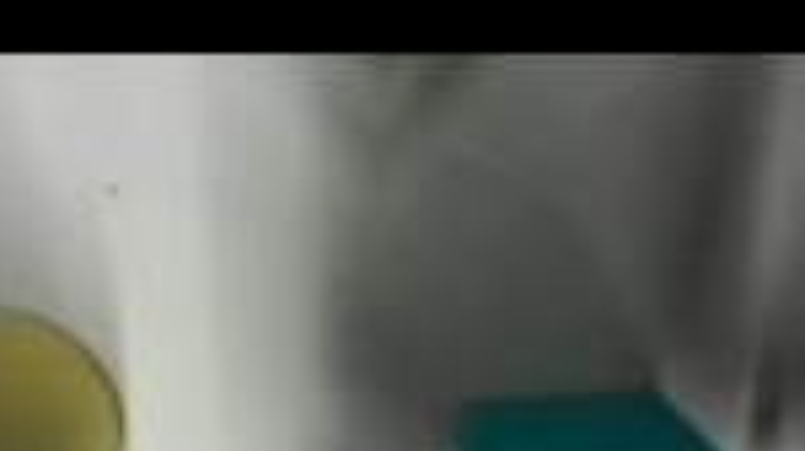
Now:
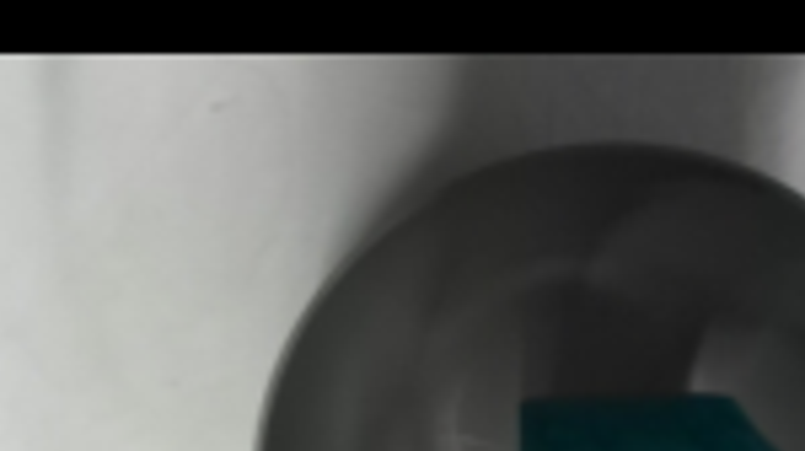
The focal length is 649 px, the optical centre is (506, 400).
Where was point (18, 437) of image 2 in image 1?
out of view
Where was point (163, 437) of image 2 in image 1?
out of view
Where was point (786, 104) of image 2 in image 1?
out of view
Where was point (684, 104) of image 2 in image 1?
out of view
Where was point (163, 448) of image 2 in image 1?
out of view
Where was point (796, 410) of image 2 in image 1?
out of view
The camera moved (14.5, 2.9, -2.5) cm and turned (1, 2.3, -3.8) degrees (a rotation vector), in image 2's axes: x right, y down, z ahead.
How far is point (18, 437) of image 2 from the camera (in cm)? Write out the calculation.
In image 1: out of view, so can't triangulate
Depth ≈ 21.3 cm
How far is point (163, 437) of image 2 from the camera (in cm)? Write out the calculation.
In image 1: out of view, so can't triangulate
Depth ≈ 21.6 cm
